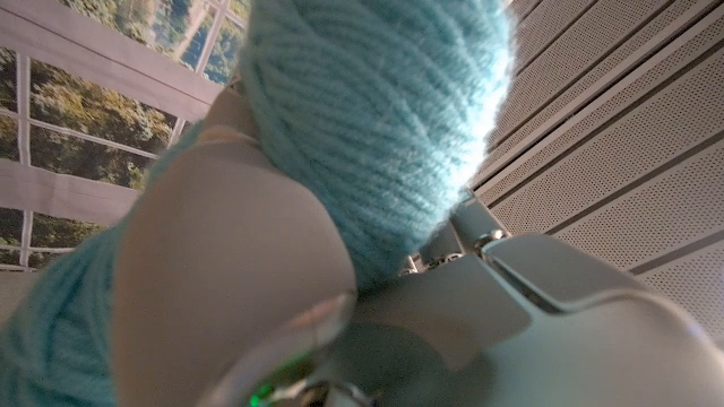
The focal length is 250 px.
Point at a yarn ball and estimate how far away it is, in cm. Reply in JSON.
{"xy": [376, 75], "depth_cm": 6.7}
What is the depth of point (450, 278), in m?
0.066
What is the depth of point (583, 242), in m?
0.860
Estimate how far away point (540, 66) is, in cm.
107.6
